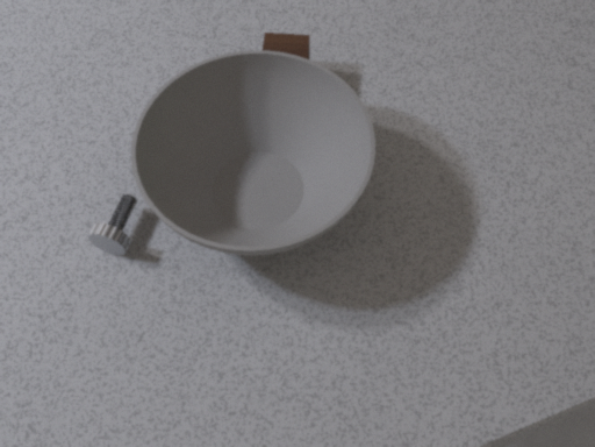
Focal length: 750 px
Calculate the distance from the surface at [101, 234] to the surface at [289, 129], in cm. ~13.6 cm
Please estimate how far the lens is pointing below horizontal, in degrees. ~60°
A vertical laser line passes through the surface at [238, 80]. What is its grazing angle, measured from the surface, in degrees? ~31°
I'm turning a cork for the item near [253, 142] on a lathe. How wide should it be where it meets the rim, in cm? ~13.5 cm
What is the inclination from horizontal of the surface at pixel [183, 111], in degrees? ~57°
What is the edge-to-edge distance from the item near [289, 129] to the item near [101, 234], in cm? ~2.1 cm
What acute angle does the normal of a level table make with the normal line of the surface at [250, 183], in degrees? ~0°
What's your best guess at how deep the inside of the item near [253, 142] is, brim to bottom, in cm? ~5.0 cm
